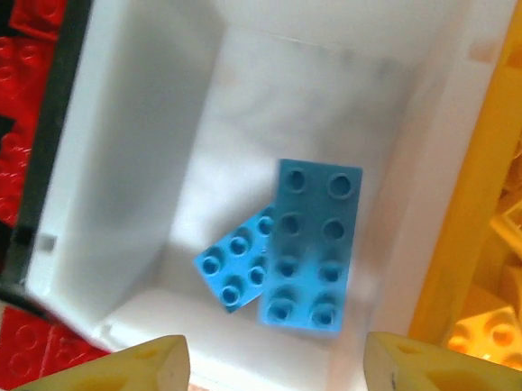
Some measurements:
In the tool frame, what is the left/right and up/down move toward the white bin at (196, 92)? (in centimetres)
left 3.7 cm / up 5.4 cm
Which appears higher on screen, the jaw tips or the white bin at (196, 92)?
the white bin at (196, 92)
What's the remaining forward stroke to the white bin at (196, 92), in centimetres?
11.1 cm
